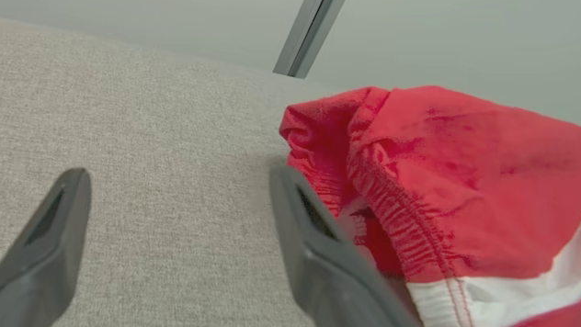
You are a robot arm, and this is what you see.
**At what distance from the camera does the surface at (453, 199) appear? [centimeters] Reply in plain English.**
20.8 centimeters from the camera.

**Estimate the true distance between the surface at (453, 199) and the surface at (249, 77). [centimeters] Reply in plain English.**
~23.7 centimeters

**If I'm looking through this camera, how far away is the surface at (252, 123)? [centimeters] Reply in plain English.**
Looks like 32.4 centimeters.

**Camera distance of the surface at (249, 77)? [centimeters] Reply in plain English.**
The surface at (249, 77) sits about 40.2 centimeters away.

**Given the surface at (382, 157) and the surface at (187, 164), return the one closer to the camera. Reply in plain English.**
The surface at (382, 157) is closer to the camera.

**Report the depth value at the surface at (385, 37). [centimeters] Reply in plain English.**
77.0 centimeters.

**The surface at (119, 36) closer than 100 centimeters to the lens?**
Yep.

